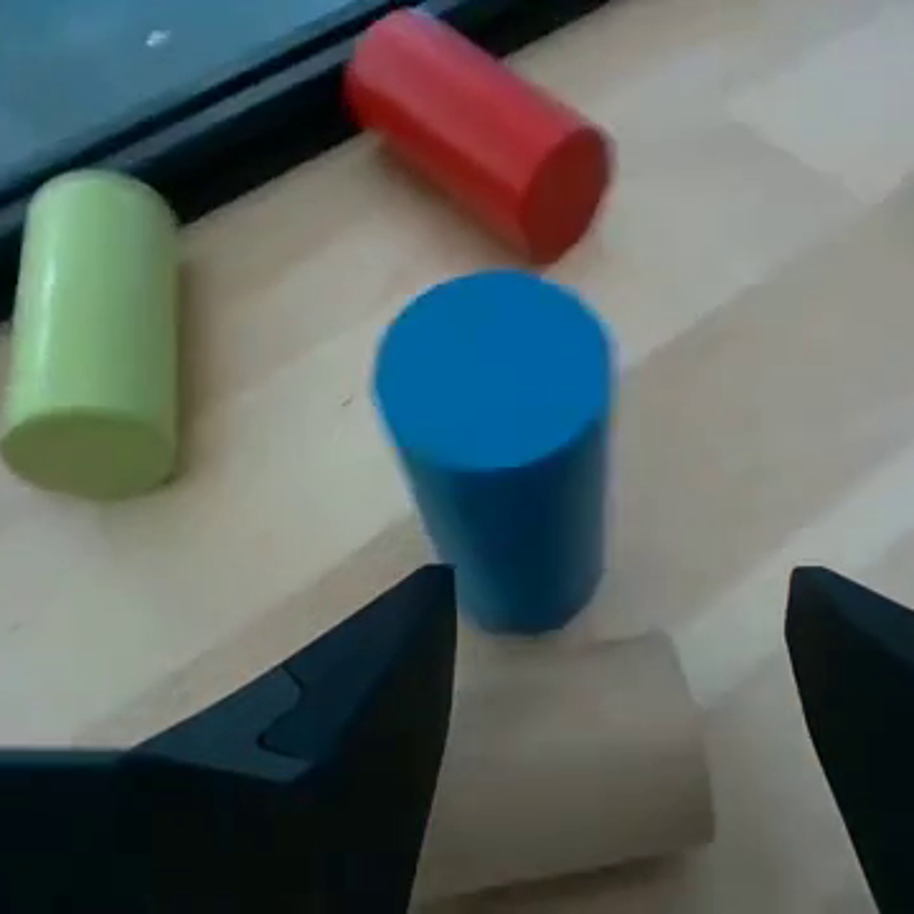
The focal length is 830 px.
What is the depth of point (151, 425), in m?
0.147
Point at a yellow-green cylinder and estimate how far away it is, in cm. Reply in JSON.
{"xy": [92, 397], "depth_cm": 14.2}
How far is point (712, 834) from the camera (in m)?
0.114
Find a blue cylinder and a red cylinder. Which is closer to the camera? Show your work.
Blue cylinder: at (493, 379), depth ≈ 9.8 cm
Red cylinder: at (481, 130), depth ≈ 16.9 cm
Compare the depths: 9.8 < 16.9
Closer: blue cylinder
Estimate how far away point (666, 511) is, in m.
0.152
